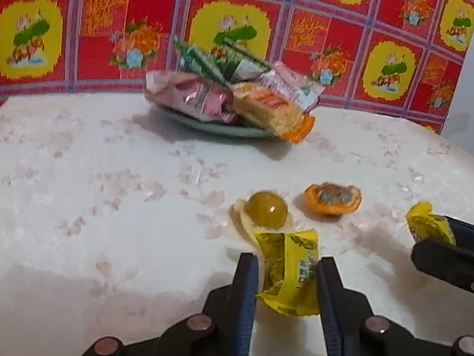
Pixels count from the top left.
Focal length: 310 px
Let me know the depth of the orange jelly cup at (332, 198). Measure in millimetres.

202 mm

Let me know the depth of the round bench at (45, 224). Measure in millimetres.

137 mm

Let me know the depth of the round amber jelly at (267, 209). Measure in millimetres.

176 mm

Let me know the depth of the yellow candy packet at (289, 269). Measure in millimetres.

116 mm

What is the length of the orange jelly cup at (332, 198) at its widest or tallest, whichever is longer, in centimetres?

4.0 cm

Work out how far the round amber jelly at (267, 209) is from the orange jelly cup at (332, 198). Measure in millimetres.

50 mm

